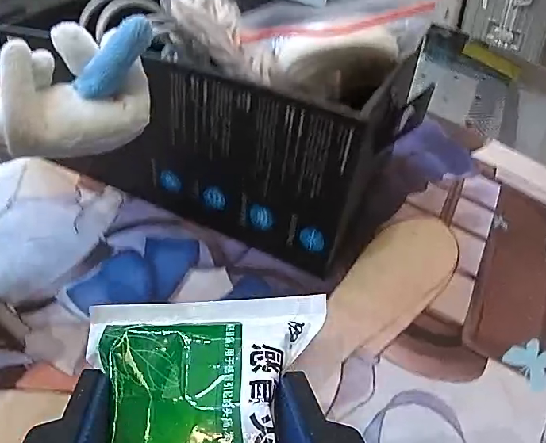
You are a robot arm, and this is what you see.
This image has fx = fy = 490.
Query: Looking at this photo, what's the depth of the point at (218, 284) in cm? Leave out the unit.
Result: 18.7
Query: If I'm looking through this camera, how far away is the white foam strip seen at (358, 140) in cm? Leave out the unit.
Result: No white foam strip in view.
